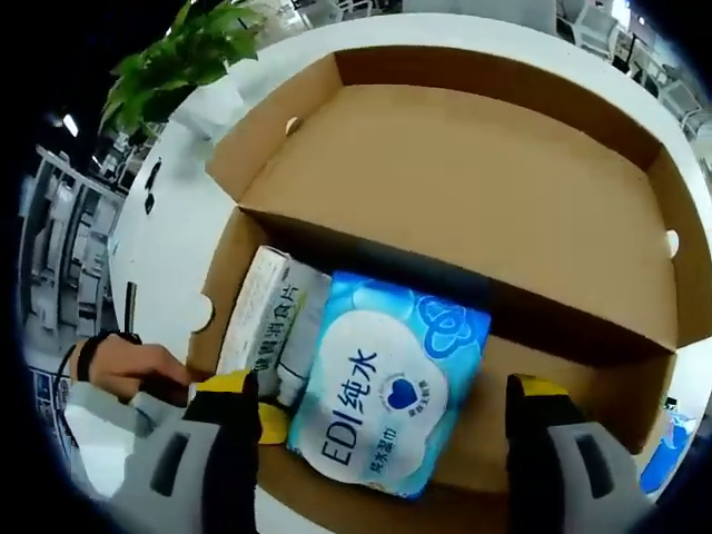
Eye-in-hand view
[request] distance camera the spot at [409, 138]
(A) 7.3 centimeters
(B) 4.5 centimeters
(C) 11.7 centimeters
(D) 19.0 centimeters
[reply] C
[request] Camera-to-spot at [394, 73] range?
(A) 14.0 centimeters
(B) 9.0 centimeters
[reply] A
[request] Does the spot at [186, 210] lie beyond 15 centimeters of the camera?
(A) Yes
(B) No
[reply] A
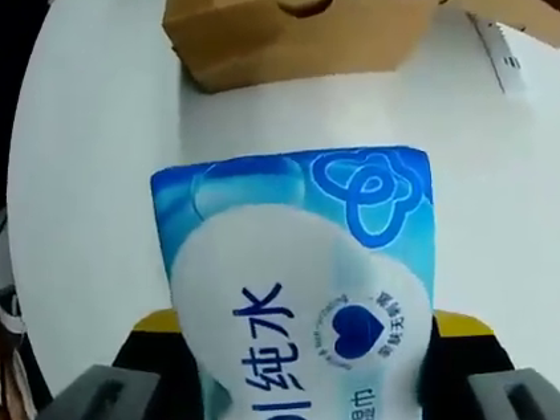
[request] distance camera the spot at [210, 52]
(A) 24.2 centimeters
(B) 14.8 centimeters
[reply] B
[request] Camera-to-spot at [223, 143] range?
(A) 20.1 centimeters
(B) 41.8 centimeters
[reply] A
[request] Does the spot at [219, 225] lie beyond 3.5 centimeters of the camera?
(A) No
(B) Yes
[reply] B
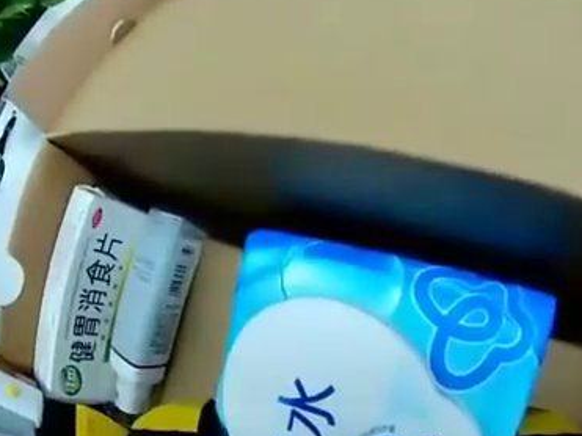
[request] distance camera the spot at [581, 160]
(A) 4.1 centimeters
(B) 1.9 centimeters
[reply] A
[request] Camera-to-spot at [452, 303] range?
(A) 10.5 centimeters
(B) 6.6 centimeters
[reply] B
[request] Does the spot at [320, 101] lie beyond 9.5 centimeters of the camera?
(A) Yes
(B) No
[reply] B
